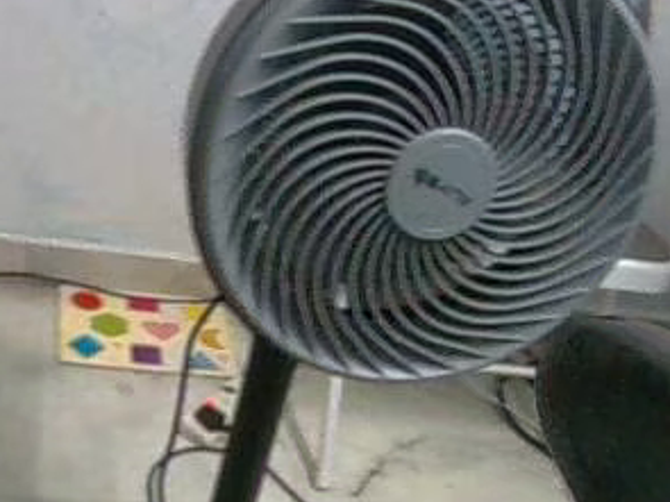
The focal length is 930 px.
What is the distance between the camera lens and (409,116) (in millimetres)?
484

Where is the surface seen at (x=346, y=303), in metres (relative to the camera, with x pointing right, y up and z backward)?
(0.005, -0.029, -0.522)

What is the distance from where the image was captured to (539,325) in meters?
0.555

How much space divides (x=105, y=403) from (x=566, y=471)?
1.172 m

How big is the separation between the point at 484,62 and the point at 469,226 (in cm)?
8.6

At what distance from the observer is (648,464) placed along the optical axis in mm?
86

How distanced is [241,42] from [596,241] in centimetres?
23.3

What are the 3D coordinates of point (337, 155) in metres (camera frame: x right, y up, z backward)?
(0.000, 0.049, -0.482)

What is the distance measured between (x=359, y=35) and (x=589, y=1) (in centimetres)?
11.8

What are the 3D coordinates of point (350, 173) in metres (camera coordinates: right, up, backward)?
(0.007, 0.040, -0.492)

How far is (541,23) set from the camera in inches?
19.18

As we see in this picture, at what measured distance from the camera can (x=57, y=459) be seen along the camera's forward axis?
3.616 ft

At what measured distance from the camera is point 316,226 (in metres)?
0.496

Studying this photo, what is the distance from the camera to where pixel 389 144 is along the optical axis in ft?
1.603

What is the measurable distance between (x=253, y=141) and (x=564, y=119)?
6.58 inches

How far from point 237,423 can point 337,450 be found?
1.978 feet

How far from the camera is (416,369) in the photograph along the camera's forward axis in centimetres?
54.5

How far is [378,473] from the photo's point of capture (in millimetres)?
1268
